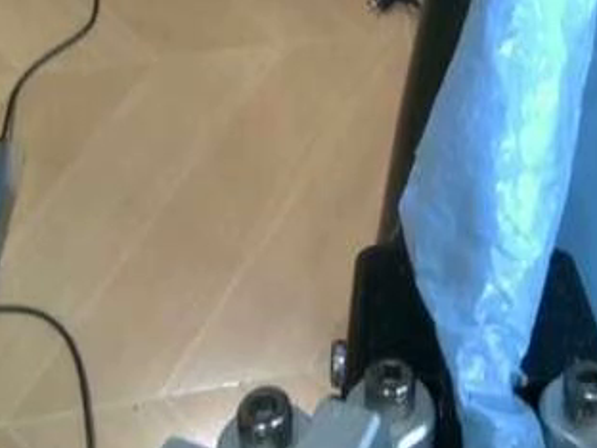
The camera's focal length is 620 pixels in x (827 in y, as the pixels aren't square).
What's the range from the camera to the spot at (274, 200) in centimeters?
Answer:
93.4
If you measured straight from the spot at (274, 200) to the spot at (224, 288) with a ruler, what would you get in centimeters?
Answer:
12.1
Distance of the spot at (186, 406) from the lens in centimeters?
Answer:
85.5
